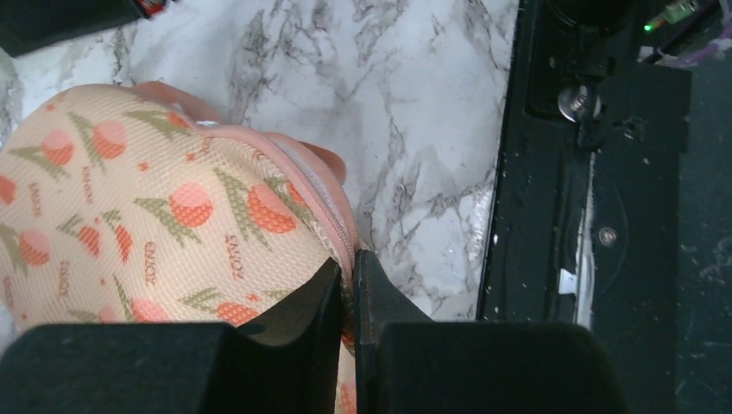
Of the surface at (172, 306) and the surface at (347, 73), the shallower in depth is the surface at (172, 306).
Looking through the camera, the surface at (485, 250) is about 25.9 cm away.
The camera's distance to the surface at (387, 272) comes out to 26.0 cm.
Checking the surface at (142, 125) against the surface at (186, 79), the farther from the camera turns out to be the surface at (186, 79).
The picture puts the surface at (270, 329) at a depth of 7.2 cm.
